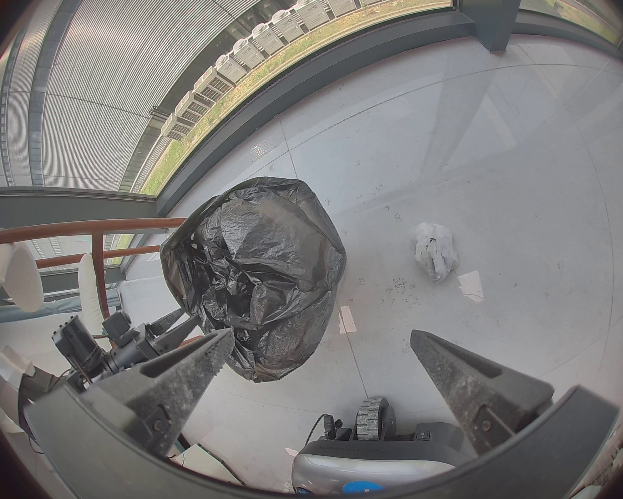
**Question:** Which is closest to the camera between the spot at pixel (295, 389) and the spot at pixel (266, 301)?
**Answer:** spot at pixel (266, 301)

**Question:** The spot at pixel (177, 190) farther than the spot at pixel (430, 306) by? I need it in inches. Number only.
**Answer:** 12.6

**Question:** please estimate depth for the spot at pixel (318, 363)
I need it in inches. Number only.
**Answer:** 19.0

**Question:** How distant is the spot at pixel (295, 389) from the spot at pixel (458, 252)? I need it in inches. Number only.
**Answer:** 24.3

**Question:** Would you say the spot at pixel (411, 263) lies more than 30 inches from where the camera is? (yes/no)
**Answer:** no

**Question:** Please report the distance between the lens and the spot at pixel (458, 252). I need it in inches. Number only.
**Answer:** 12.4

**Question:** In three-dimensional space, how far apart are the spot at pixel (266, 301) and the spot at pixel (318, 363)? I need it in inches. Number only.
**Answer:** 15.5

